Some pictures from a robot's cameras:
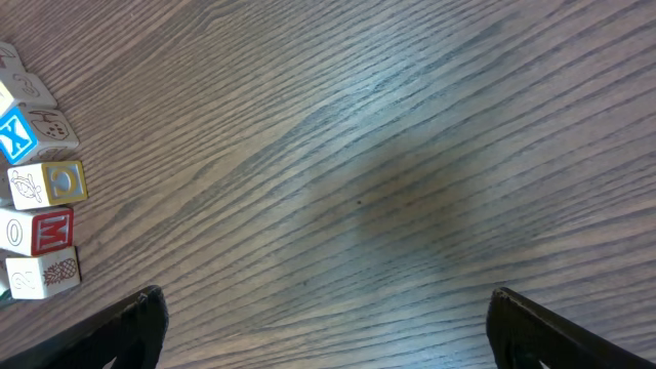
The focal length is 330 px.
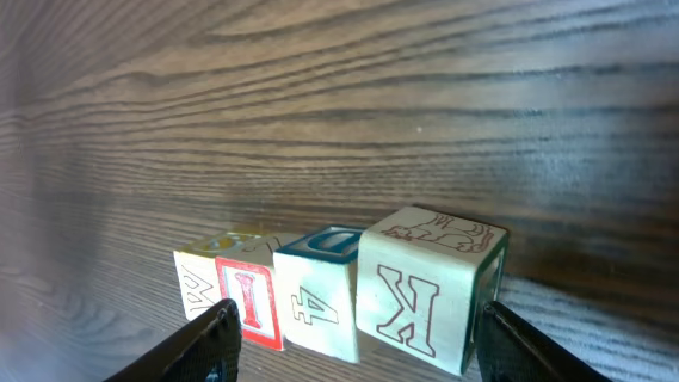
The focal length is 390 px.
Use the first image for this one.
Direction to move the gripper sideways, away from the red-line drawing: right.
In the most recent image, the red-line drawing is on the right.
